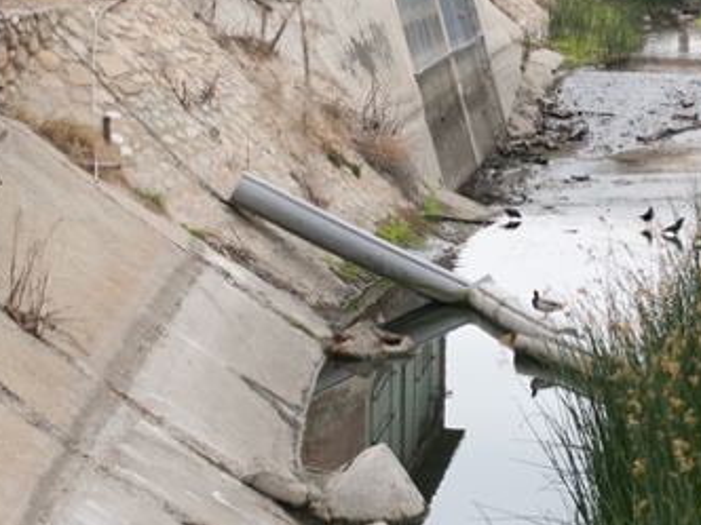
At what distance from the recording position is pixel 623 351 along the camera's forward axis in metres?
10.0

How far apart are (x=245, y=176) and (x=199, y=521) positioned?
21.2 ft

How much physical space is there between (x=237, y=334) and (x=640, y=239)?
640 centimetres

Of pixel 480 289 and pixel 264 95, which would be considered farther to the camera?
pixel 264 95

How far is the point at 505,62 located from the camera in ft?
104

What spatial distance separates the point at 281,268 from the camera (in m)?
15.8

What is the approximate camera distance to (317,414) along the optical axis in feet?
43.8

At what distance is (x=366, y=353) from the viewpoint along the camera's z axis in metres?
14.7

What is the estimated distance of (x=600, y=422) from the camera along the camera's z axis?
30.6 feet

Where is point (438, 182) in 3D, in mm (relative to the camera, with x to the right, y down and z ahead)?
(1044, -957, 22131)

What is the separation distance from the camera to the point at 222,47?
18724 mm

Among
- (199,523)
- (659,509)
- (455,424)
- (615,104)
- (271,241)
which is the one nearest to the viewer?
(659,509)

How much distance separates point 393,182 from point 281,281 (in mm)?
4477

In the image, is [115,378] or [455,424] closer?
[115,378]

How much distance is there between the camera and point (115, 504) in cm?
949

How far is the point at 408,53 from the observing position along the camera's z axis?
24.1 m

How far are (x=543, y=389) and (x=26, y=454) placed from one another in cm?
575

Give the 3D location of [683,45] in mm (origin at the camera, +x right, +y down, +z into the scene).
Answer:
(7284, -4776, 40105)

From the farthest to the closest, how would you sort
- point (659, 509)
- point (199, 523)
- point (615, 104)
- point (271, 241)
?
point (615, 104) → point (271, 241) → point (199, 523) → point (659, 509)

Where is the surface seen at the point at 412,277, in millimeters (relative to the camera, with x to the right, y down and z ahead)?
(529, 125, 15743)

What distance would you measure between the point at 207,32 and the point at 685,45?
75.9ft

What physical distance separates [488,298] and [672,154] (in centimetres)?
1018

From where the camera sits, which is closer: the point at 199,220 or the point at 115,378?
the point at 115,378
